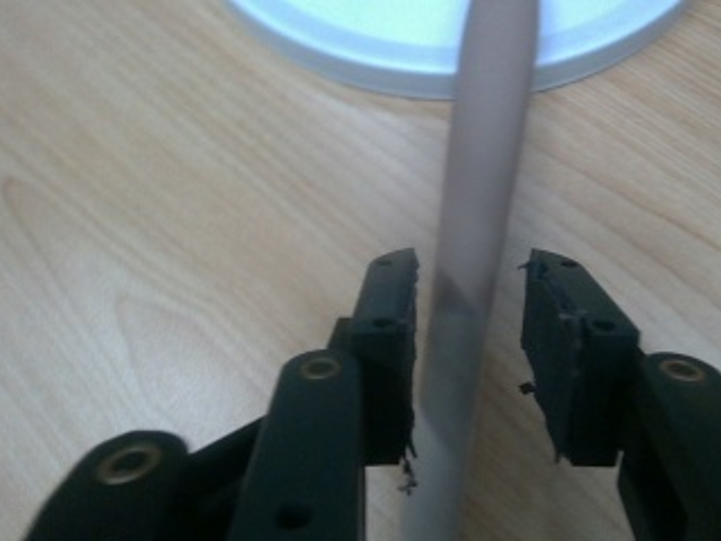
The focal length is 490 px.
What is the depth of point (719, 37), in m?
0.169
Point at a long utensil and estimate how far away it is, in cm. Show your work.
Location: (485, 204)
Opposite edges: (436, 265), (496, 274)
Span in pixels = √((496 - 436)² + (274 - 265)²) = 61 px
Physical span ≈ 1.5 cm
Depth = focal length × physical span / span in pixels = 490 × 1.5 / 61 = 12.0 cm
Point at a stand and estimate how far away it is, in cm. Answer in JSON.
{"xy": [397, 43], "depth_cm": 15.7}
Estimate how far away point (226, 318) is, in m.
0.139
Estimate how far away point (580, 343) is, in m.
0.074
